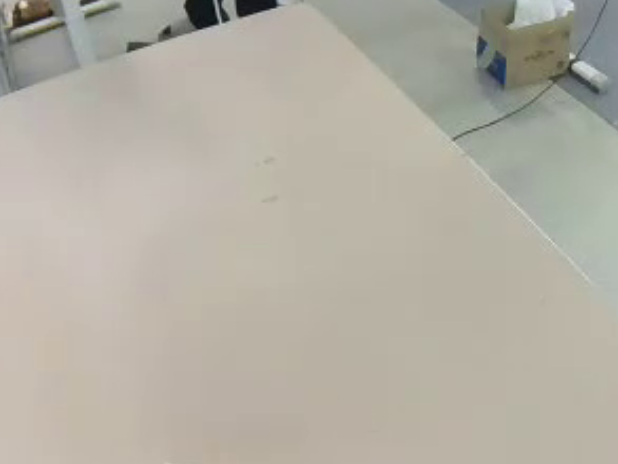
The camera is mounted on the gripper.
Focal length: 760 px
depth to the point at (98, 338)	604 millimetres
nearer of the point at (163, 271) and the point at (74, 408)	the point at (74, 408)
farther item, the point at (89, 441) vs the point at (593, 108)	the point at (593, 108)
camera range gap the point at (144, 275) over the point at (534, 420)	154 millimetres
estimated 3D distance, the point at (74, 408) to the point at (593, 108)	2108 millimetres
